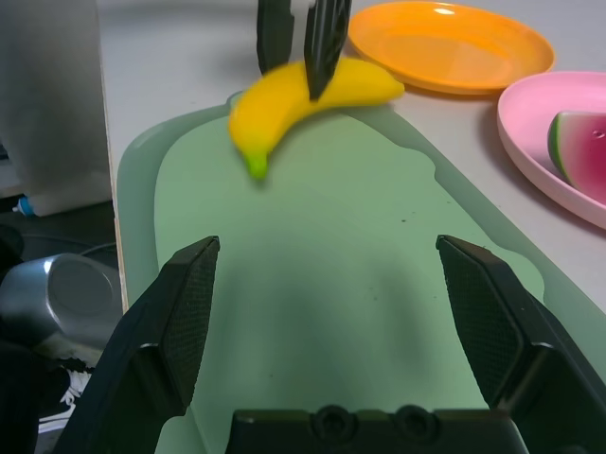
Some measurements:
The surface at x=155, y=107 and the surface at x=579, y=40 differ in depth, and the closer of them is the surface at x=155, y=107.
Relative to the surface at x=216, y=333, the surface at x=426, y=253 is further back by 32 mm.
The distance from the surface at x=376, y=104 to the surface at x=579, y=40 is 295 mm.
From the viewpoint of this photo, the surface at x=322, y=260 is 211 mm away.
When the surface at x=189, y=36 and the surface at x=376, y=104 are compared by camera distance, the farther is the surface at x=189, y=36.
